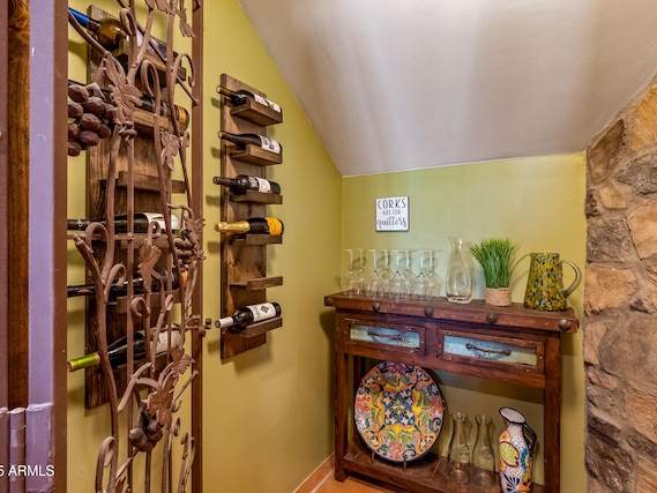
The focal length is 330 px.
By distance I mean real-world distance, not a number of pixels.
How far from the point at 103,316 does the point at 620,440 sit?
5.02 feet

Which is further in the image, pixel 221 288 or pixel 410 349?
pixel 410 349

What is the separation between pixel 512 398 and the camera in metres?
1.41

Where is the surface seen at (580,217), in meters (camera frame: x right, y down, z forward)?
(1.01, -0.11, 1.29)

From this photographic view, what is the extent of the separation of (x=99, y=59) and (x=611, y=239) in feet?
5.36

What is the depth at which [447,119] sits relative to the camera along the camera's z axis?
1350mm

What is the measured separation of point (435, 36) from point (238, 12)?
0.69 m

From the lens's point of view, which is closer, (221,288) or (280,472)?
(221,288)

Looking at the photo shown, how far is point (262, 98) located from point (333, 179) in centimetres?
64

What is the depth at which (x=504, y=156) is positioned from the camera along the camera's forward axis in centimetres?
142

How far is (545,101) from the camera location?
119 cm

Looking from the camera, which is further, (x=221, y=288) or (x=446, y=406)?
(x=446, y=406)

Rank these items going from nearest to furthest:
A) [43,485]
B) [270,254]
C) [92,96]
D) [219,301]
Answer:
[43,485] < [92,96] < [219,301] < [270,254]

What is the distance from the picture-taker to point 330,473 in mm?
1626

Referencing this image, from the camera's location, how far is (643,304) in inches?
40.1

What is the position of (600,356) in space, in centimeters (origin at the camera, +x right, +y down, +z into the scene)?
(99, 40, 118)

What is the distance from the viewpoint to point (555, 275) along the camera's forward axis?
48.3 inches

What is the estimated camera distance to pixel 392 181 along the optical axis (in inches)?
66.6

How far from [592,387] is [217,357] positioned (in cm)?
137

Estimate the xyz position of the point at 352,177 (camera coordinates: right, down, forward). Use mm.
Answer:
(134, -373, 1795)

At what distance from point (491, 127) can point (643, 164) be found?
0.51 m

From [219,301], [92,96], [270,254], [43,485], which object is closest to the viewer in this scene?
[43,485]

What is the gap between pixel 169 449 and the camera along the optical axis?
696mm
